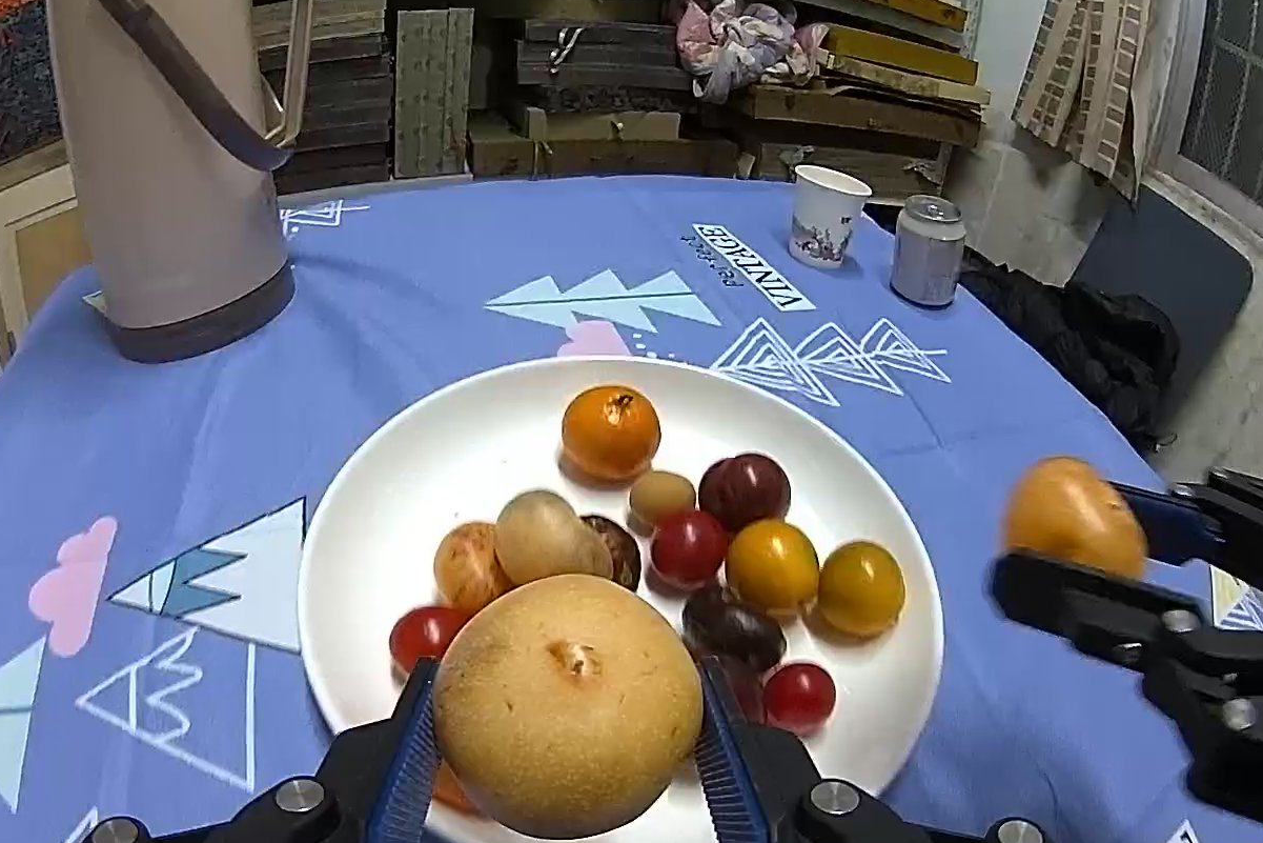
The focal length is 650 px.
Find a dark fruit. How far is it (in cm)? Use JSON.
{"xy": [721, 626], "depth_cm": 21.8}
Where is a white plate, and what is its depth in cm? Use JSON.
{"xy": [482, 441], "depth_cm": 31.5}
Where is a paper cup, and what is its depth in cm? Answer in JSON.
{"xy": [832, 198], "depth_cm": 48.9}
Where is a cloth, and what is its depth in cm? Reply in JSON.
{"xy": [32, 702], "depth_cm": 20.7}
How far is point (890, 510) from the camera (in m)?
0.271
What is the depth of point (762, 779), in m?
0.083
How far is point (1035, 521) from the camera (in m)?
0.123
